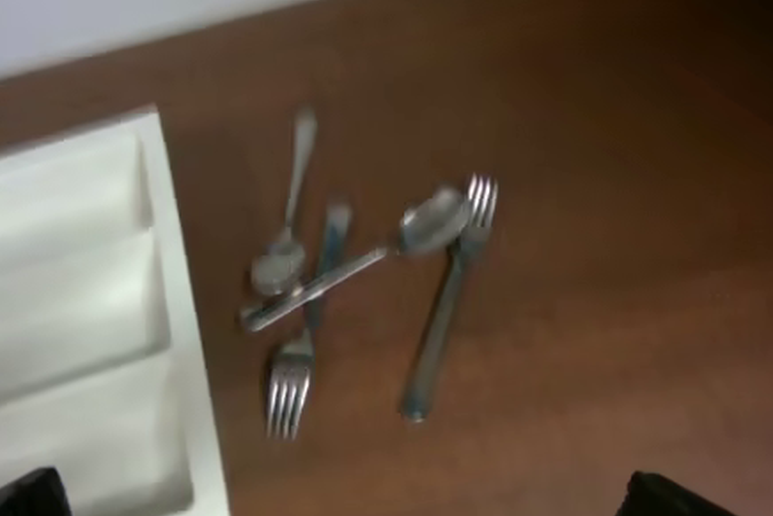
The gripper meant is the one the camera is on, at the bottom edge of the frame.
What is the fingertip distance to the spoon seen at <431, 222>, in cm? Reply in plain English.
Distance from the claw tips to the spoon seen at <431, 222> is estimated at 36.1 centimeters.
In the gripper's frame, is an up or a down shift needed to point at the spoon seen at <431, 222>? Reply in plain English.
To aim directly at the spoon seen at <431, 222>, the end effector must shift, in its own frame, down.
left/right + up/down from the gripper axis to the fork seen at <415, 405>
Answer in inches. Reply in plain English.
Aligning the claw with the fork seen at <415, 405> in the tool frame takes 1.8 inches to the right and 6.0 inches down.
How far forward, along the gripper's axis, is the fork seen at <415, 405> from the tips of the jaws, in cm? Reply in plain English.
Only counting the approach direction, the fork seen at <415, 405> is forward of the fingertip plane by 23.8 centimeters.
